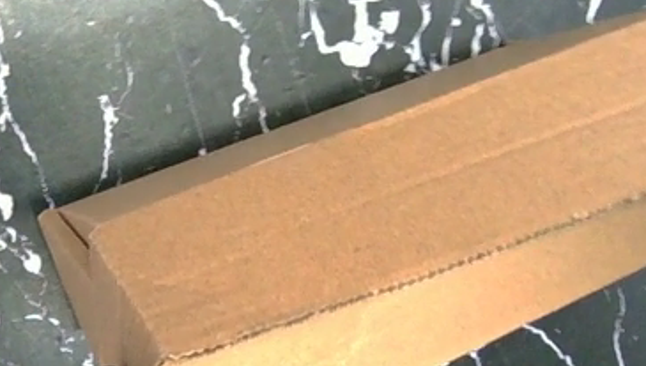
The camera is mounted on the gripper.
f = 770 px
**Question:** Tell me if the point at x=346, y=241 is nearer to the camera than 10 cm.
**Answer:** No.

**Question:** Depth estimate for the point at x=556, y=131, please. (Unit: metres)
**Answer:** 0.175 m.

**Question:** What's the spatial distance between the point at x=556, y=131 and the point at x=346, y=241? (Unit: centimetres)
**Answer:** 5.6 cm.

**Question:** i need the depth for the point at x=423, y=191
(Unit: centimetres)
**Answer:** 15.9 cm.

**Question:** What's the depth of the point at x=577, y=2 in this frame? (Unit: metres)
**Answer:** 0.316 m.

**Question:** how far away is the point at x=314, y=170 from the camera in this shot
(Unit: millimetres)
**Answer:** 168 mm.

